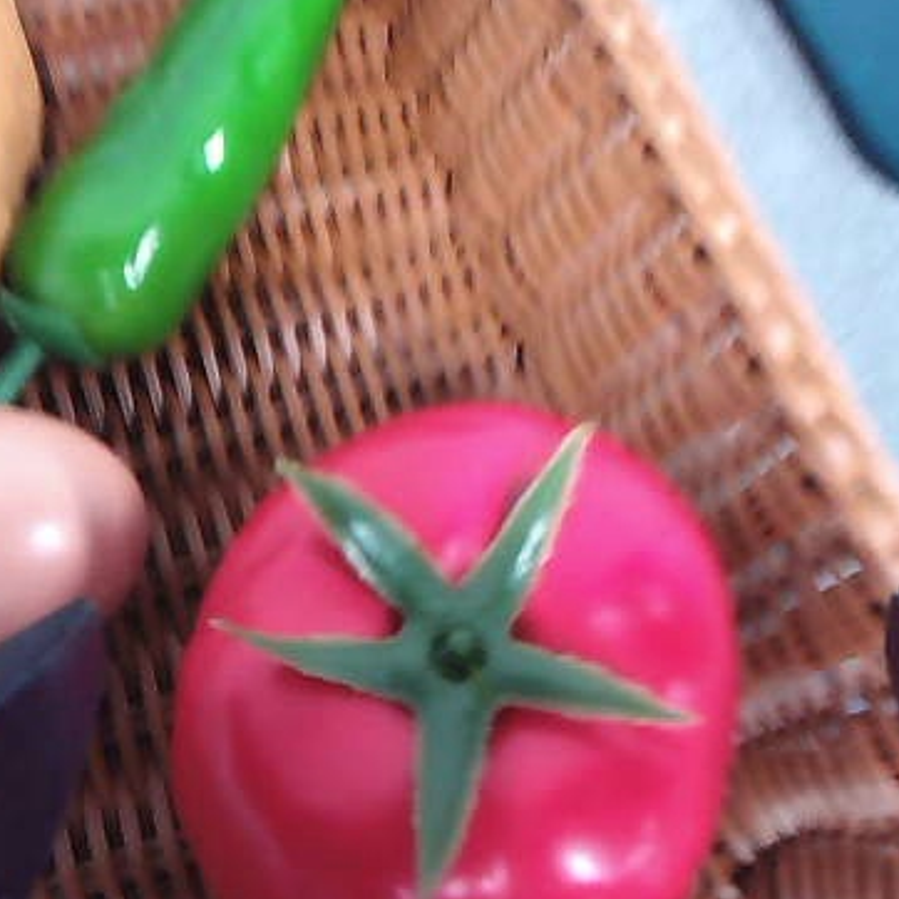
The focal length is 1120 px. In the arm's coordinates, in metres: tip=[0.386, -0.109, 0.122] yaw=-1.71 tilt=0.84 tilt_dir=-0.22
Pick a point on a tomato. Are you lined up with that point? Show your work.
Tomato: pixel (460, 691)
Going straight down, the gripper lands at: (498, 656)
Gap right in the picture ≈ -0.004 m
Gap up in the picture ≈ -0.005 m
Picture right, in the arm's axes = (cos(yaw), sin(yaw)) = (cos(-1.71), sin(-1.71)) = (-0.139, -0.990)
Picture up, in the arm's axes = (-sin(yaw), cos(yaw)) = (0.990, -0.139)
Move = gap right × picture right + gap up × picture up = -0.004 × (-0.139, -0.990) + (-0.005) × (0.990, -0.139) = (-0.004, 0.005) m
Target = tip + move = (0.386, -0.109) + (-0.004, 0.005) = (0.382, -0.104) m
Distance to move = √((-0.004)² + 0.005²) = 0.006 m
Lined up (within 0.02 m)? 0.006 < 0.02, so yes
